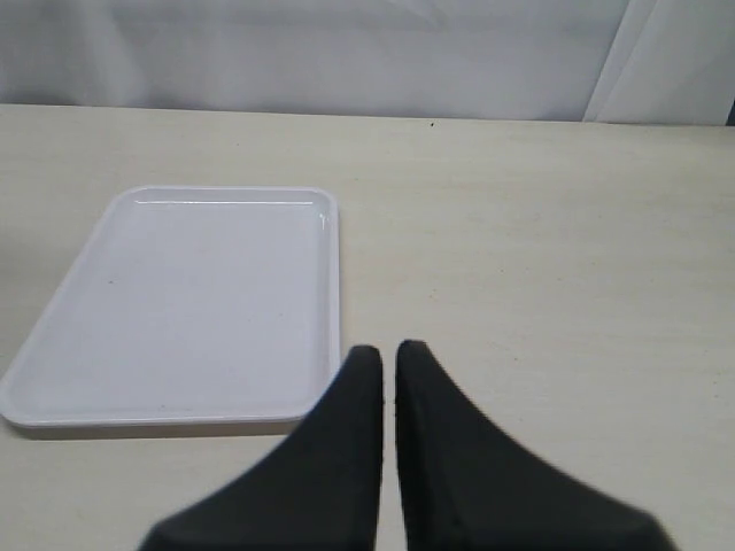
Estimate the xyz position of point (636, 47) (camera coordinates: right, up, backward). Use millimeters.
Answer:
(317, 241, -670)

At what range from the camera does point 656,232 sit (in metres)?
0.522

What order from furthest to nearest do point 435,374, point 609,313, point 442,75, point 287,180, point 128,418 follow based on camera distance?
point 442,75 > point 287,180 > point 609,313 > point 128,418 > point 435,374

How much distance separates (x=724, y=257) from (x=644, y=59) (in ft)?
0.982

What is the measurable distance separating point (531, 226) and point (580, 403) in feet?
0.671

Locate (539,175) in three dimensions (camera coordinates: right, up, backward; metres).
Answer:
(0.184, 0.083, -0.606)

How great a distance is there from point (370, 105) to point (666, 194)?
1.164 feet

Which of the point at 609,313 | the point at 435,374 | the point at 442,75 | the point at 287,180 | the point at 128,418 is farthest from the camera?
the point at 442,75

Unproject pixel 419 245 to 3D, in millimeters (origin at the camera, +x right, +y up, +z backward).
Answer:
(46, 7, -487)

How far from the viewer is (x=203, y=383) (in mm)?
353

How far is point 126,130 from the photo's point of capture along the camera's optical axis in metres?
0.648

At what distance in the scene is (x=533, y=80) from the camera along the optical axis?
699 mm

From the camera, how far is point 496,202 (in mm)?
554

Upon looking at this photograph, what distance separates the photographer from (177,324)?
15.53 inches

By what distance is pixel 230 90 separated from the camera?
708mm

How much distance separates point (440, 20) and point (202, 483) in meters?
0.553

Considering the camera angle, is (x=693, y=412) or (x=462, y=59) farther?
(x=462, y=59)

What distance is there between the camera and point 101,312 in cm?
40.0

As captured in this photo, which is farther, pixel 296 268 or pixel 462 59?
pixel 462 59

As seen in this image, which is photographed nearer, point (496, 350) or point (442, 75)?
point (496, 350)

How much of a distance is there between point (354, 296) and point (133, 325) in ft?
0.511

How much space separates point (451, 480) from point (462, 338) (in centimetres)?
33.8

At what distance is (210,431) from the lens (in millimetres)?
328
